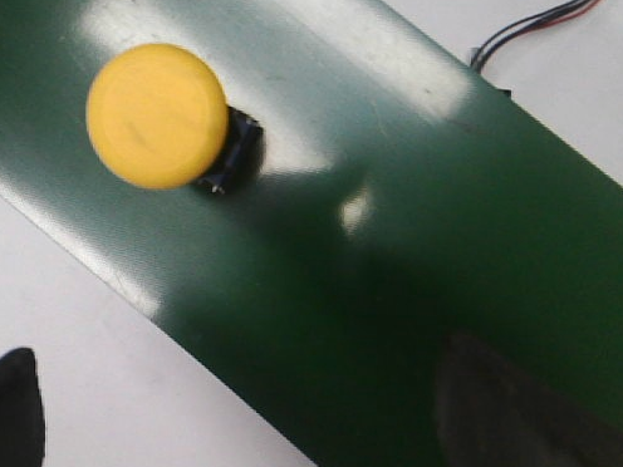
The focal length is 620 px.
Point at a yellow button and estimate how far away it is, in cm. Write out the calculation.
Location: (156, 112)
Edge pixels: (157, 44), (157, 188)
Size in pixels = 188 - 44 = 144 px
Real size: about 3.8 cm
Distance = focal length * real size / size in pixels = 620 * 3.8 / 144 = 16.4 cm
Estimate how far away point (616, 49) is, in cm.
27.4
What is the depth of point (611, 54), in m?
0.27
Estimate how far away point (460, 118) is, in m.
0.22
